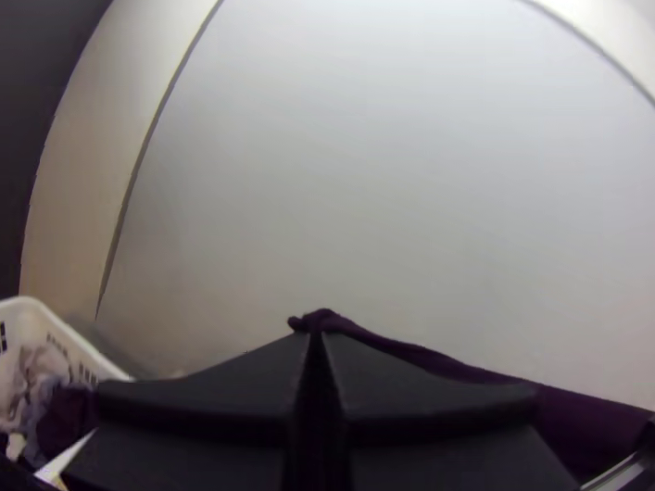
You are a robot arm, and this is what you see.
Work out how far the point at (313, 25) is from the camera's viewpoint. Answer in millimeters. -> The camera is 674 mm from the point at (313, 25).
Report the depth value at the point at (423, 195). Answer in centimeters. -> 65.7 cm from the camera.
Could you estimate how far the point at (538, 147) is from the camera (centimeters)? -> 61.2 cm, roughly.
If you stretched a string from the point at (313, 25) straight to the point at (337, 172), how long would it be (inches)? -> I'd say 16.0 in.
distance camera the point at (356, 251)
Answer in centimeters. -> I'd say 67.9 cm.
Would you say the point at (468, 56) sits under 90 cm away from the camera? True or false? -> True.
